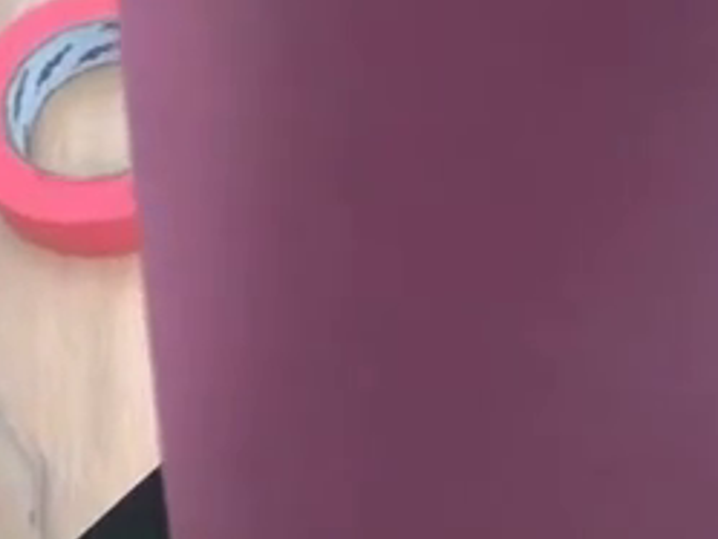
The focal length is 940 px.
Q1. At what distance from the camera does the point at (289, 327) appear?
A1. about 2.0 in

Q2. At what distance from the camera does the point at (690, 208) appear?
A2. about 1.8 in

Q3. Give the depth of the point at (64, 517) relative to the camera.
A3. about 12.3 in

